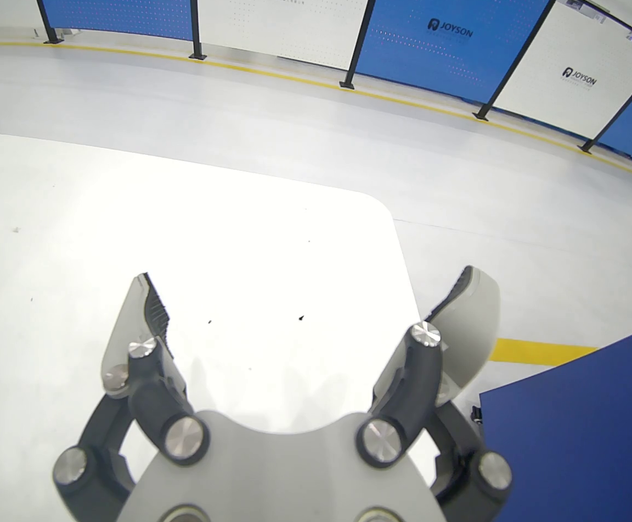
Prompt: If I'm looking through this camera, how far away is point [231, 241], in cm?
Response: 31.7

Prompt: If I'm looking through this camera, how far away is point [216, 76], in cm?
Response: 208.4

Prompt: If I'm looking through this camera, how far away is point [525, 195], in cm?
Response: 197.8

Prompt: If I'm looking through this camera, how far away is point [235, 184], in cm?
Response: 38.4

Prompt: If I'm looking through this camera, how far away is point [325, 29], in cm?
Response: 216.4

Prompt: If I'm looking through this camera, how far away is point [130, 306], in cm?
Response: 8.9

